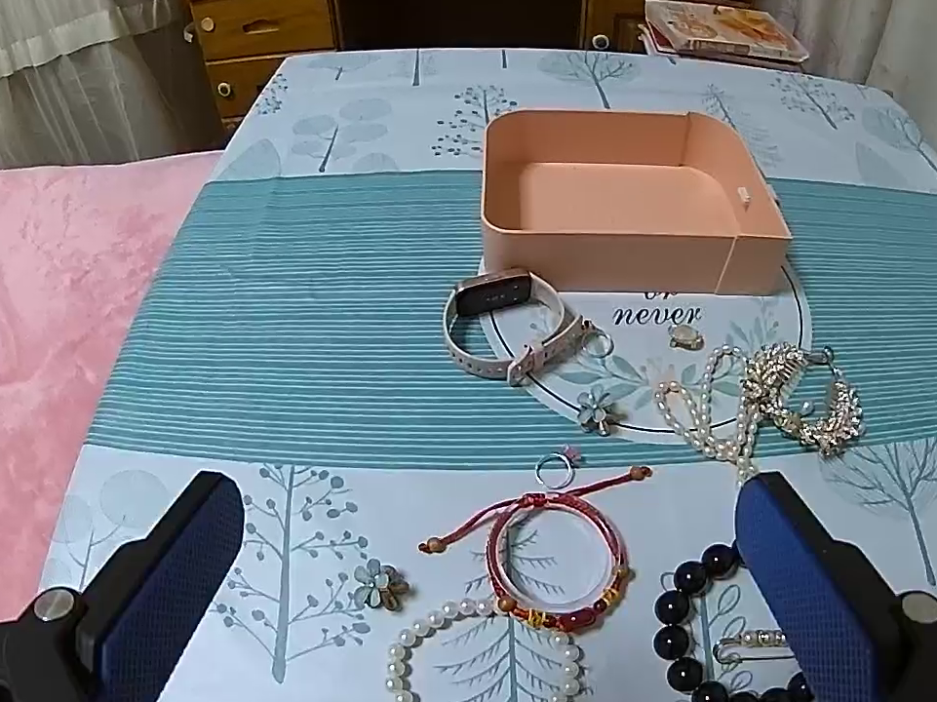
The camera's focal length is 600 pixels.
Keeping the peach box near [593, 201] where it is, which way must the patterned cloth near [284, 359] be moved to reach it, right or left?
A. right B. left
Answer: A
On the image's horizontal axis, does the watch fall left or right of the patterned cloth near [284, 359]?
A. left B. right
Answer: B
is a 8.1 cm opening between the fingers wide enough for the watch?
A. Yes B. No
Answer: A
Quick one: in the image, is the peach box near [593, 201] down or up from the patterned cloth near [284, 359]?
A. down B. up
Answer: B
